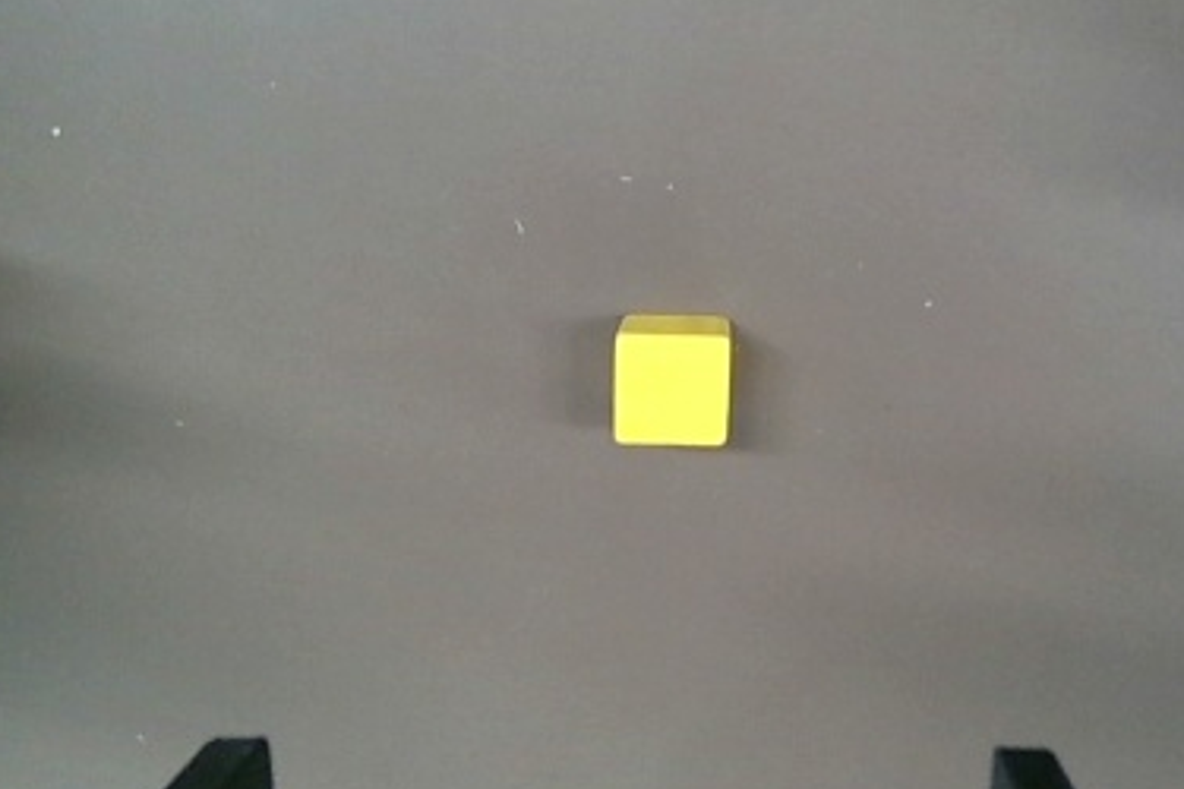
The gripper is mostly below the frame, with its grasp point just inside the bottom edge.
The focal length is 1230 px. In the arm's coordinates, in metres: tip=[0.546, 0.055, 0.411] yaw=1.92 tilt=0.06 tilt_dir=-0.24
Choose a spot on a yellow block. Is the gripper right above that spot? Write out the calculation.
Yellow block: at (677, 377)
Where the gripper would land: (717, 331)
Gap right in the picture ≈ -0.019 m
Gap up in the picture ≈ -0.019 m
Picture right, in the arm's axes = (cos(yaw), sin(yaw)) = (cos(1.92), sin(1.92)) = (-0.342, 0.940)
Picture up, in the arm's axes = (-sin(yaw), cos(yaw)) = (-0.940, -0.342)
Move = gap right × picture right + gap up × picture up = -0.019 × (-0.342, 0.940) + (-0.019) × (-0.940, -0.342) = (0.024, -0.011) m
New position = tip + move = (0.546, 0.055) + (0.024, -0.011) = (0.570, 0.044) m
Length of the move = √(0.024² + (-0.011)²) = 0.026 m
Lined up (within 0.02 m)? 0.026 ≥ 0.02, so no
